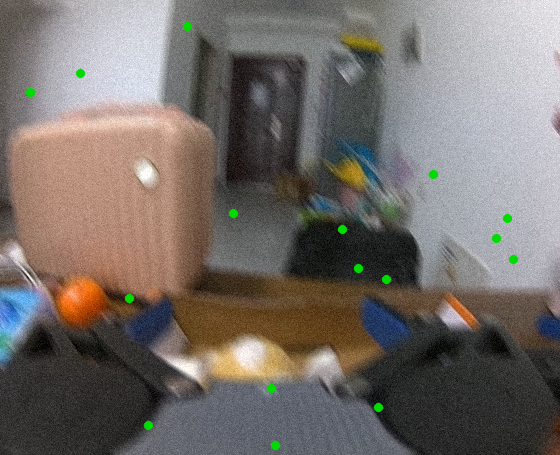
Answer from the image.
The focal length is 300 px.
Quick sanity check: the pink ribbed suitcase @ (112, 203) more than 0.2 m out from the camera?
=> yes
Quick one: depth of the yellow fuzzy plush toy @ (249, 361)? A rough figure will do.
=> 0.15 m
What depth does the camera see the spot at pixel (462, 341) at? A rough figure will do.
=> 0.08 m
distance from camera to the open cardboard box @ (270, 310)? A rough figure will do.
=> 0.29 m
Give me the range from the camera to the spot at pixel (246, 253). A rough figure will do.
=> 2.46 m
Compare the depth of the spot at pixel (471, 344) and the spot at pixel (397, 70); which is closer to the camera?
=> the spot at pixel (471, 344)
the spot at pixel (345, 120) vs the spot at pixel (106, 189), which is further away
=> the spot at pixel (345, 120)
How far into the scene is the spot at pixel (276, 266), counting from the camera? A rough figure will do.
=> 2.30 m
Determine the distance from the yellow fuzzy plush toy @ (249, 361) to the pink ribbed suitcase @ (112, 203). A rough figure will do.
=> 0.25 m
